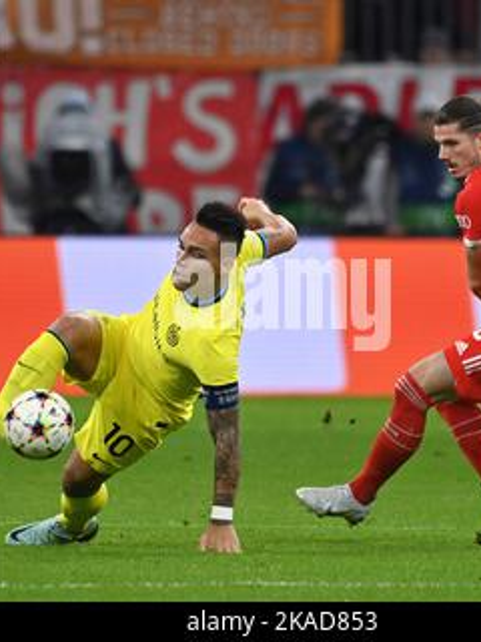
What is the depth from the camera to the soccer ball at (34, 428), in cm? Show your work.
Opposite edges: (4, 424), (74, 424)
Actual span across the line of sight ~ 29.7 cm
Span in pixels = 74 - 4 = 70 px
Focal length ~ 2370 px
Depth = focal length * actual span / span in pixels = 2370 * 29.7 / 70 = 1005.6 cm
